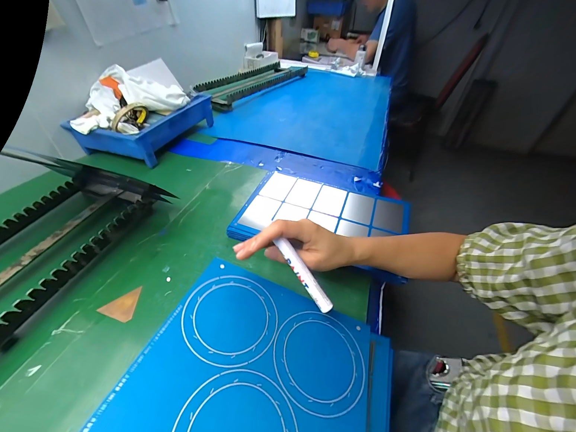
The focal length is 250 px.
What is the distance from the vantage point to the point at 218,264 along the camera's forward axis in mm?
316

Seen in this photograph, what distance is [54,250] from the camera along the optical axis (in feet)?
1.259

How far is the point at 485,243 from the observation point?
0.306 meters

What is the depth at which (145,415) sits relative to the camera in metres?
0.194

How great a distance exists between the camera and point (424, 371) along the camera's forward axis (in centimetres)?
37.3

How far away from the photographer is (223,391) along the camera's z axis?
21.9 centimetres

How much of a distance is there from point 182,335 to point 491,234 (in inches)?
14.79

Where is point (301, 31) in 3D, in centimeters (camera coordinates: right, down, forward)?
(9.0, -122.5, 164.6)

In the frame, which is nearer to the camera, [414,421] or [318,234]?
[318,234]

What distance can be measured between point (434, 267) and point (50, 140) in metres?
0.813

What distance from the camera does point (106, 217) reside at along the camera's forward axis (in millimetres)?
454

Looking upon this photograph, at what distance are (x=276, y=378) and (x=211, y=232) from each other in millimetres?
273

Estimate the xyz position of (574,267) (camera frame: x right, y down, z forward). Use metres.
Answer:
(0.243, 0.044, 0.210)

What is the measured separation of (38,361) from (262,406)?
0.272m

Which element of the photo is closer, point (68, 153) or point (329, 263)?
point (329, 263)

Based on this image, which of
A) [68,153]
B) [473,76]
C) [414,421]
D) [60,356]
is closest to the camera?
[60,356]

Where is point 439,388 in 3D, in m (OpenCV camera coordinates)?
(0.213, 0.243, 0.348)

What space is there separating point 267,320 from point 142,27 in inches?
33.20

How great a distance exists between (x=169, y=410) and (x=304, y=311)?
6.21 inches

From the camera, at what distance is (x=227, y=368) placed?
23.2cm

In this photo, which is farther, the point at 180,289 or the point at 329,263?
the point at 180,289

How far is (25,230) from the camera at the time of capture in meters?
0.431

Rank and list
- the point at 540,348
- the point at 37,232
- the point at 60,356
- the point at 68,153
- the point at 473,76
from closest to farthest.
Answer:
the point at 540,348 → the point at 60,356 → the point at 37,232 → the point at 68,153 → the point at 473,76
